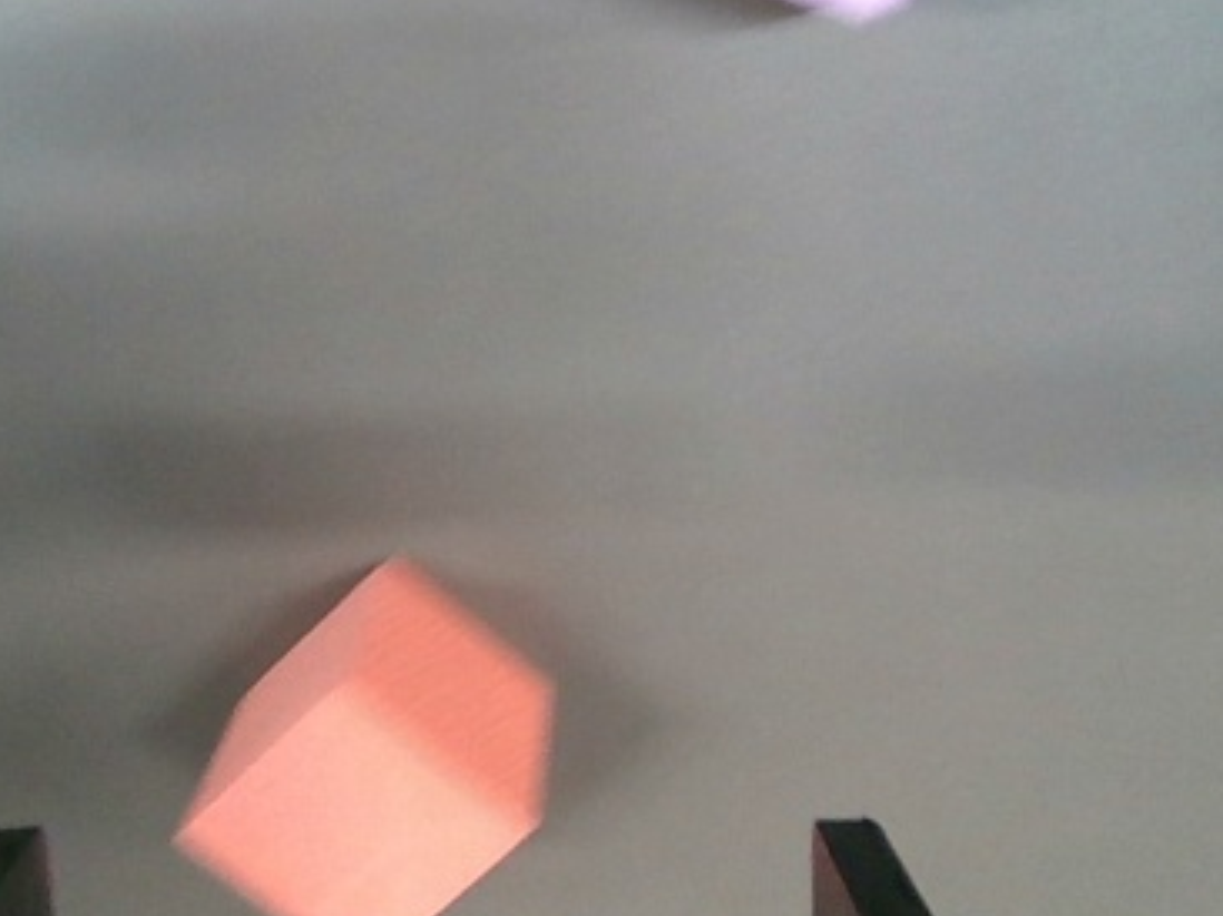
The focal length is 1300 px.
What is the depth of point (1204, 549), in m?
0.328
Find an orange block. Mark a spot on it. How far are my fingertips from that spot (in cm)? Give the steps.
Where the fingertips would meet: pixel (437, 840), depth ≈ 16.4 cm
Orange block: pixel (372, 767), depth ≈ 30.1 cm
Ahead = object depth − fingertip depth = 30.1 − 16.4 = 13.7 cm
Right of the fingertips ≈ -2.4 cm
Down from the fingertips ≈ 3.3 cm
Total distance = √(ahead² + right² + down²) = √(13.7² + (-2.4)² + 3.3²) = 14.3 cm
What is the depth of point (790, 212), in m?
0.309
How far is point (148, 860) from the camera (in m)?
0.389
